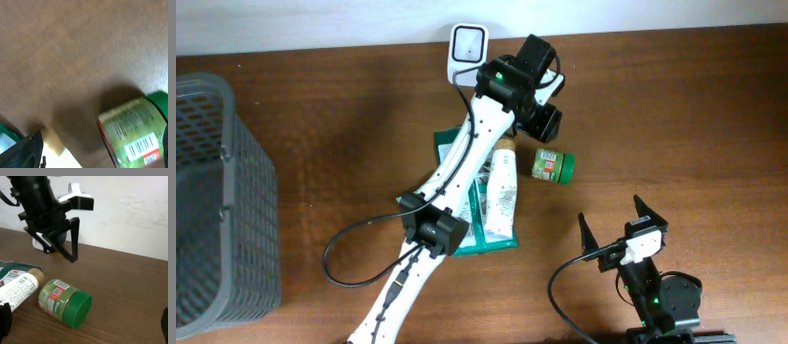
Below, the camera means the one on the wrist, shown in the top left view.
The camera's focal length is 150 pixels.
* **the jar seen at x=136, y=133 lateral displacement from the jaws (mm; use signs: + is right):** +36
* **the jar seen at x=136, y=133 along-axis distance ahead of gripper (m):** 0.036
